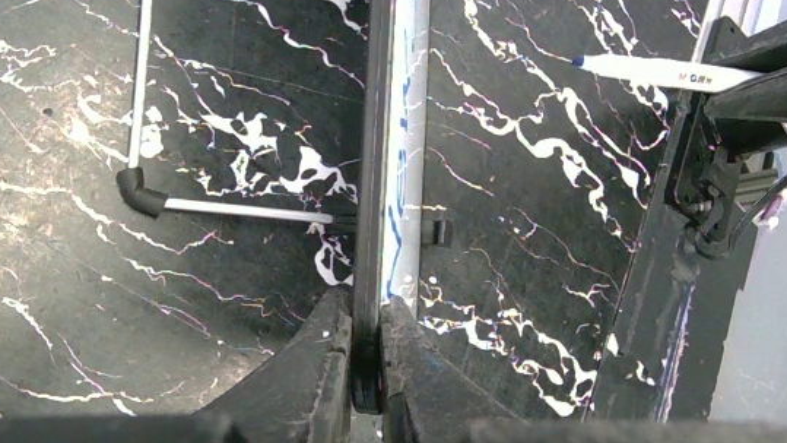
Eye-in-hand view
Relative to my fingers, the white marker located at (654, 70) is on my right.
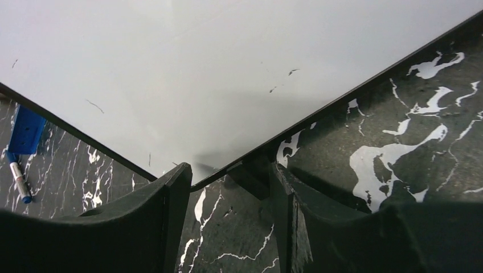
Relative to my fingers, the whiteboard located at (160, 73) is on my left.
